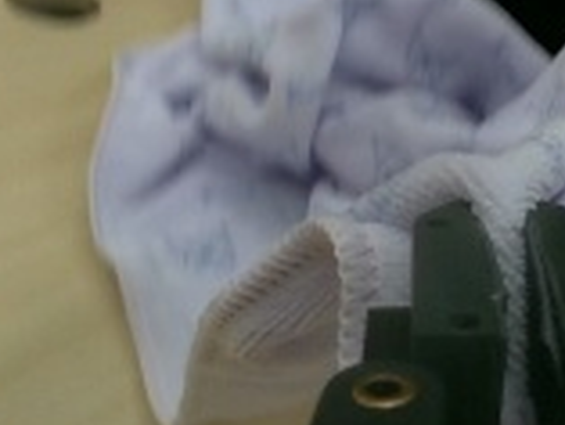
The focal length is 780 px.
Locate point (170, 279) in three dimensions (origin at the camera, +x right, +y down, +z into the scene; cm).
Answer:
(-4.0, 2.5, 30.5)

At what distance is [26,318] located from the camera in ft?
0.923

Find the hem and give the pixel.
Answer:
[293,300]

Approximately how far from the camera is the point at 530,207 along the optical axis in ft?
0.373

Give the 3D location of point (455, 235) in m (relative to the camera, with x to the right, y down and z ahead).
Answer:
(0.023, 0.003, 0.100)

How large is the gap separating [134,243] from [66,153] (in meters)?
0.057

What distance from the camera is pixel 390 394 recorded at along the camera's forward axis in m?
0.070

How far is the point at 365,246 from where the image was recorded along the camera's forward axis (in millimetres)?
115

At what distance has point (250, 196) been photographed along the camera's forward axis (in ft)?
1.144

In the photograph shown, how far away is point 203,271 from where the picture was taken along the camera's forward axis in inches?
12.23

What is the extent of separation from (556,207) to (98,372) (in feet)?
0.655

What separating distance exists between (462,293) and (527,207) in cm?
3.6

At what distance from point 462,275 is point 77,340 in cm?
21.3

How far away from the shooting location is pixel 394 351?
0.271 feet

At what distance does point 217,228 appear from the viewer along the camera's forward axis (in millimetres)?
330
